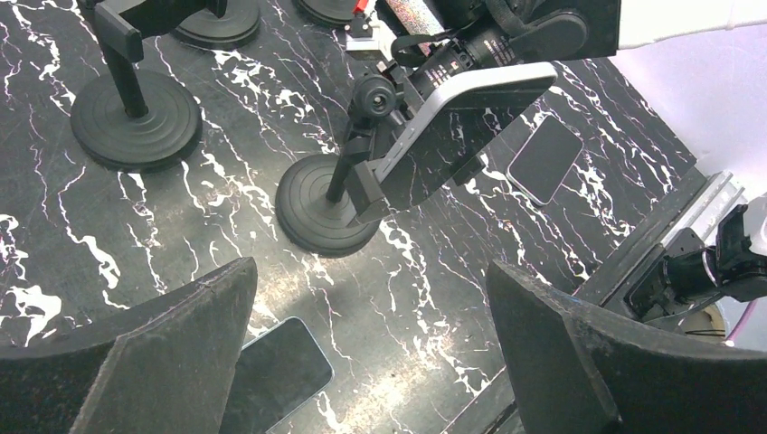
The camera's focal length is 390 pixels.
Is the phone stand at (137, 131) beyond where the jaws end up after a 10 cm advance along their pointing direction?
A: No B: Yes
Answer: B
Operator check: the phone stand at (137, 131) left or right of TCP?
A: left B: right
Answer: A
